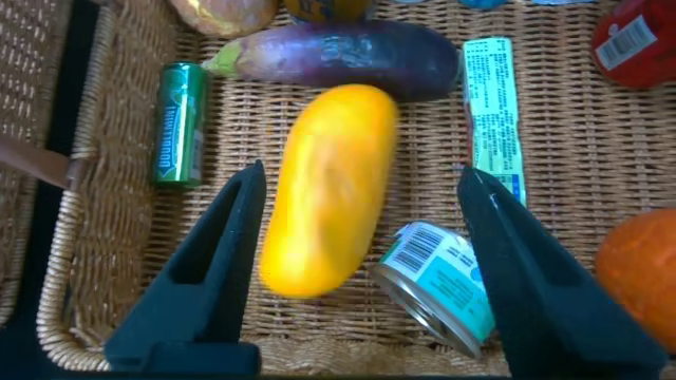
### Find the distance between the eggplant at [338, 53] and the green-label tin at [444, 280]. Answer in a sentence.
The distance separating the eggplant at [338, 53] and the green-label tin at [444, 280] is roughly 14.3 centimetres.

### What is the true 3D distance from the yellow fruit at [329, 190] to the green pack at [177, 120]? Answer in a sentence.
The yellow fruit at [329, 190] and the green pack at [177, 120] sit about 12.4 centimetres from each other.

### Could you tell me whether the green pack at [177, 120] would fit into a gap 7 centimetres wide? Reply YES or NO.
YES

